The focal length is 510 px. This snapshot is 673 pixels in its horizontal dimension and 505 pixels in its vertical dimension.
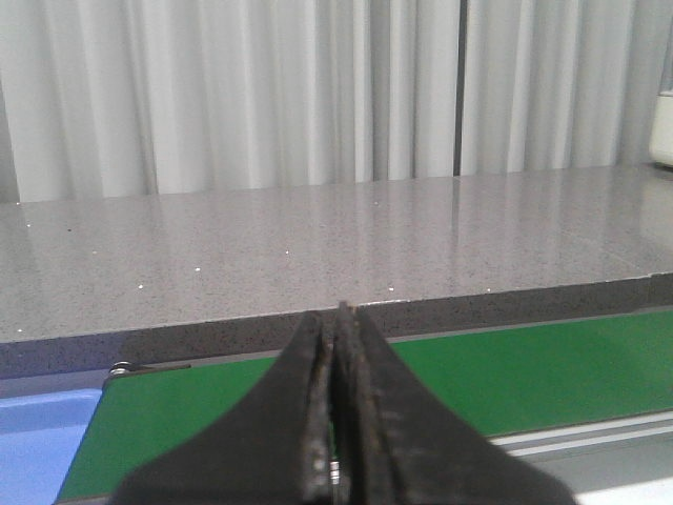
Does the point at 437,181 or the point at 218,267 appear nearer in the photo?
the point at 218,267

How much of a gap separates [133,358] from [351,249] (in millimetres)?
325

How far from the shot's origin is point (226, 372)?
0.487 meters

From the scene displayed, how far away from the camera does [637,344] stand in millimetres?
510

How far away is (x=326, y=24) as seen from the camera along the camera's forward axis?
3.593ft

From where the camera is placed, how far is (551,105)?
1.241 metres

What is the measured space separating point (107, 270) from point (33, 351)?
0.616 feet

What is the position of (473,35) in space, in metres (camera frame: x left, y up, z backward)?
(-0.304, 0.432, -1.156)

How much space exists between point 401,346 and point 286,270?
8.15 inches

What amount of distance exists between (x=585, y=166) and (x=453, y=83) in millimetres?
415

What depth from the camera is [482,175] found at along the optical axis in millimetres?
1250

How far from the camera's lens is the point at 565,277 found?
0.616 metres

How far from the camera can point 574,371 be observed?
471mm

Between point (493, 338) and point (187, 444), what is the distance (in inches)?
19.91

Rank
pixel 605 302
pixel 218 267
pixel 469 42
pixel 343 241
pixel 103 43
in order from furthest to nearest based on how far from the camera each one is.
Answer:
pixel 469 42 > pixel 103 43 > pixel 343 241 > pixel 218 267 > pixel 605 302

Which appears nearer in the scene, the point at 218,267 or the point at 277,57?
the point at 218,267

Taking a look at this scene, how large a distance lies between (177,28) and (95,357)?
741 mm

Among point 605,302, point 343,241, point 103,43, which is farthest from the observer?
point 103,43

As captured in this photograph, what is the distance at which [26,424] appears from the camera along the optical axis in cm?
52.6

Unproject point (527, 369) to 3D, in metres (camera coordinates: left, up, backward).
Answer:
(-0.174, -0.129, -0.475)

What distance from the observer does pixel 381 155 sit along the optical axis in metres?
1.220

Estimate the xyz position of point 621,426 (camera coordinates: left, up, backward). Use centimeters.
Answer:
(-22.5, -15.6, -41.2)

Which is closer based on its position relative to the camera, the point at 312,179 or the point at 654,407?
the point at 654,407
